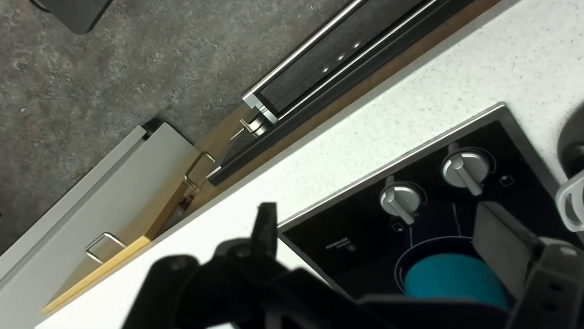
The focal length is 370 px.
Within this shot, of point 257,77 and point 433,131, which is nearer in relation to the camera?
point 433,131

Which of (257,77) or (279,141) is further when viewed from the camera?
(257,77)

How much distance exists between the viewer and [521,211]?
1.243 feet

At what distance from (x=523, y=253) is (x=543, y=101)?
255 millimetres

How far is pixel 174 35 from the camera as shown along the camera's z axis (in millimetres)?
1350

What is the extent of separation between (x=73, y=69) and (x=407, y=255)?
159.6 centimetres

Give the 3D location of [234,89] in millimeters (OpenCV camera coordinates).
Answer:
(-217, -286, 1403)

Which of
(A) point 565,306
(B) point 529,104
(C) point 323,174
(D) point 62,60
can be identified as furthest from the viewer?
(D) point 62,60

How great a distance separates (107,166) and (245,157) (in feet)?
2.894

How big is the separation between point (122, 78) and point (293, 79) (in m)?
1.085

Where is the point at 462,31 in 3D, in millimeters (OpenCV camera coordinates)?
(147, -114, 312)

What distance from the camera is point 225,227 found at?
1.647 feet

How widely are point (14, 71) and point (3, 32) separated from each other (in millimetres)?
167

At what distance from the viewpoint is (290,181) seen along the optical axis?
43.2cm

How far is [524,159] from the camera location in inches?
13.57

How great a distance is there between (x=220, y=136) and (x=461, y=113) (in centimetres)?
84.8

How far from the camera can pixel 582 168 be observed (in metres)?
0.282

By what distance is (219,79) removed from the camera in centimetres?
139.8

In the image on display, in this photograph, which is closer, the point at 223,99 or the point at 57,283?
the point at 57,283

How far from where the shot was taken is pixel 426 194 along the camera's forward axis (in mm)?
392

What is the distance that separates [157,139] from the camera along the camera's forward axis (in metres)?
1.497

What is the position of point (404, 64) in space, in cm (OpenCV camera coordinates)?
(13.0, -11.5, 42.2)

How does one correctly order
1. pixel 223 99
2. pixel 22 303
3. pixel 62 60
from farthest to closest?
1. pixel 62 60
2. pixel 223 99
3. pixel 22 303
